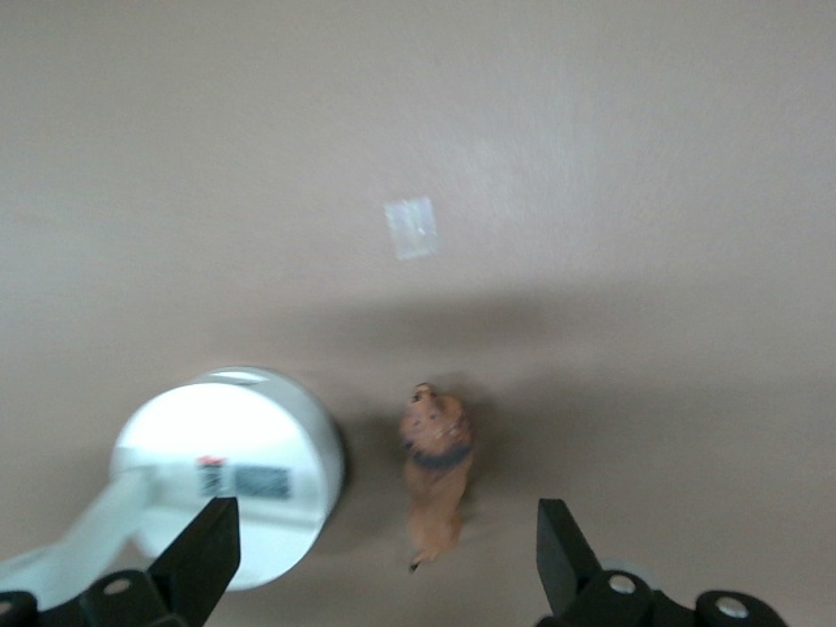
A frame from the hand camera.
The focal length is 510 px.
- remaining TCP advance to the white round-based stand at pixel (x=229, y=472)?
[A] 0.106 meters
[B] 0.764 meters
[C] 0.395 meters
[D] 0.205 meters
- [A]
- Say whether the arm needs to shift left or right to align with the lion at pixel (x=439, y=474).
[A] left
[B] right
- [B]
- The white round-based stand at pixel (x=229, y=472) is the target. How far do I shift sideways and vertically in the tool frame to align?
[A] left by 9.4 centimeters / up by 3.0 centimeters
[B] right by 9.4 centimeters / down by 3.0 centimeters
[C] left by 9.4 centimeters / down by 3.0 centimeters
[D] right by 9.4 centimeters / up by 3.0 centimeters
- [C]
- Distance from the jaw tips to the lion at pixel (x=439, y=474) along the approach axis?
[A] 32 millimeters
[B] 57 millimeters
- [B]
